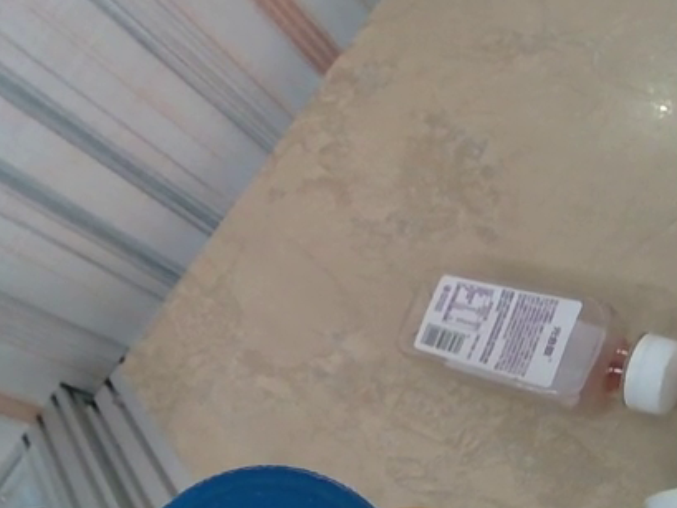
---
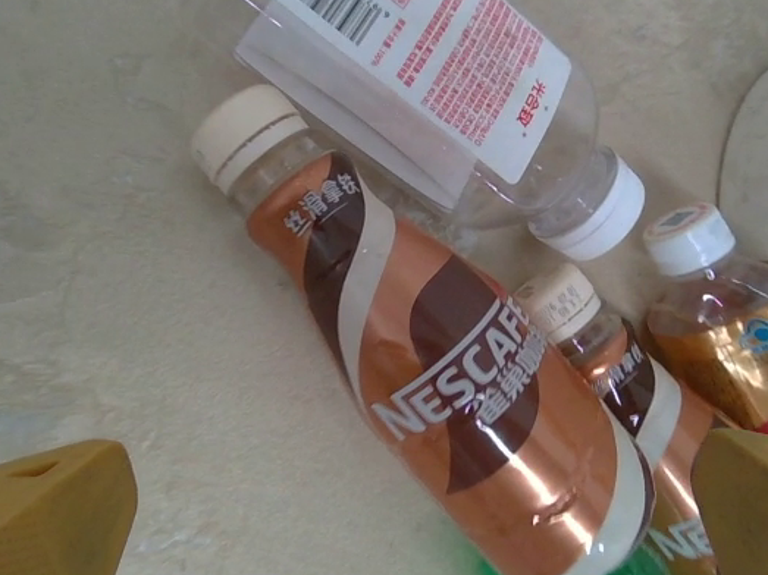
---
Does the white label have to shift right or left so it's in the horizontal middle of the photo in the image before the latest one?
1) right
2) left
2
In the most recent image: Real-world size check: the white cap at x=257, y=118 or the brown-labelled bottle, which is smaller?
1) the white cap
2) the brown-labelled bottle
1
